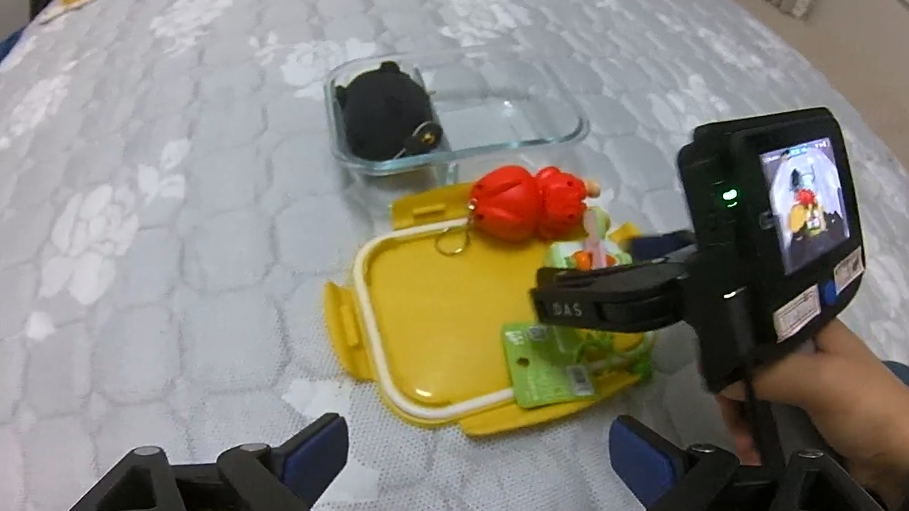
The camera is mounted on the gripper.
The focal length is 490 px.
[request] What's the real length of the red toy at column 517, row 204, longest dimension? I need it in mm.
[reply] Approx. 76 mm.
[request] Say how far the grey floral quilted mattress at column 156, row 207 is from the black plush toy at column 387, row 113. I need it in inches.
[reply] Approx. 7.7 in.
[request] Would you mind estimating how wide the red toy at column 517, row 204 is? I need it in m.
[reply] Approx. 0.041 m.
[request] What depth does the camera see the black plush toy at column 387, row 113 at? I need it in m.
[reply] Approx. 0.324 m.
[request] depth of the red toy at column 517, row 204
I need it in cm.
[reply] Approx. 30.6 cm.
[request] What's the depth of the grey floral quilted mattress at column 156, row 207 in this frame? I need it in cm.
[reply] Approx. 31.7 cm.
